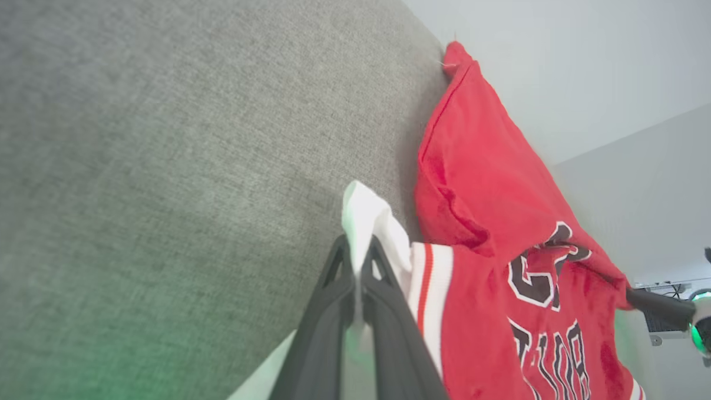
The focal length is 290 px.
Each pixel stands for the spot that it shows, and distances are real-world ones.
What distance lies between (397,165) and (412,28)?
0.507 feet

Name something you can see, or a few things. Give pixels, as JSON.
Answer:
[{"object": "sleeve cloth", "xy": [362, 214]}]

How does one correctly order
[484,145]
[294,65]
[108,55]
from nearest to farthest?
[108,55] < [294,65] < [484,145]

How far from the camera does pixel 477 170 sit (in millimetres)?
178

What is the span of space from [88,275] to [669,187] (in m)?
1.03

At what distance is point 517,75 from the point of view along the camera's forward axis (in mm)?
507

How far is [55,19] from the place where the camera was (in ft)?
0.32

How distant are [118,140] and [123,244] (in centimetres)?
3.6

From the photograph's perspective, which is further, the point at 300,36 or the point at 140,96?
the point at 300,36

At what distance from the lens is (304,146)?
136 mm

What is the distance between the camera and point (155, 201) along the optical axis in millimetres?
99

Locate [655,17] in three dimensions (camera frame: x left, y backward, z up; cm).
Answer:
(-44.5, -38.7, 27.1)

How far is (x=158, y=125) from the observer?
10.6 cm

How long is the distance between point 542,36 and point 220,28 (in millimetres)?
511

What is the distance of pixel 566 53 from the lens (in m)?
0.46

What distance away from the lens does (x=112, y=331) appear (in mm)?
84

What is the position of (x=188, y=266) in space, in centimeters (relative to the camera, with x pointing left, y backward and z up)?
(5.7, -9.9, -2.3)

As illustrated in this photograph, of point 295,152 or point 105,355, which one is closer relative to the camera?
point 105,355
